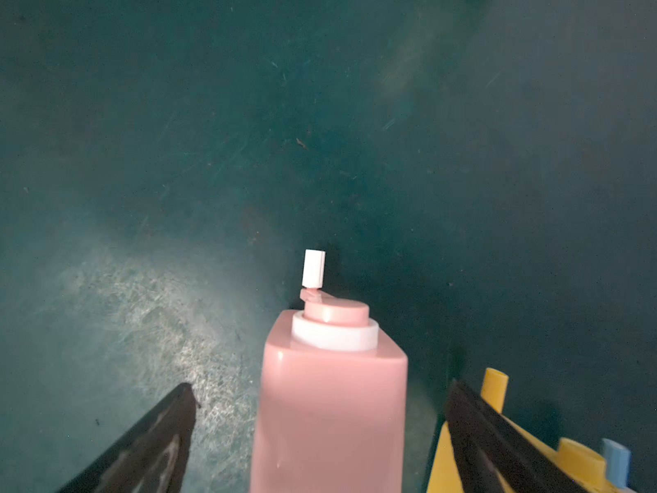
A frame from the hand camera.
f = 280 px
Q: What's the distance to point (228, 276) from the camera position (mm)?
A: In this image, the depth of point (228, 276) is roughly 166 millimeters.
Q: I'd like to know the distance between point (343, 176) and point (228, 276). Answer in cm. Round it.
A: Measured in 3D, the distance from point (343, 176) to point (228, 276) is 9 centimeters.
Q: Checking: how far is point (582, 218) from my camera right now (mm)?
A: In this image, the depth of point (582, 218) is roughly 191 millimeters.
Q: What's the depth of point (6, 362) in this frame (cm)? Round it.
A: The estimated depth of point (6, 362) from the camera is 15 centimeters.
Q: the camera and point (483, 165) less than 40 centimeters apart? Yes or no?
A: yes
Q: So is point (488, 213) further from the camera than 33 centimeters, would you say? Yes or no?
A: no
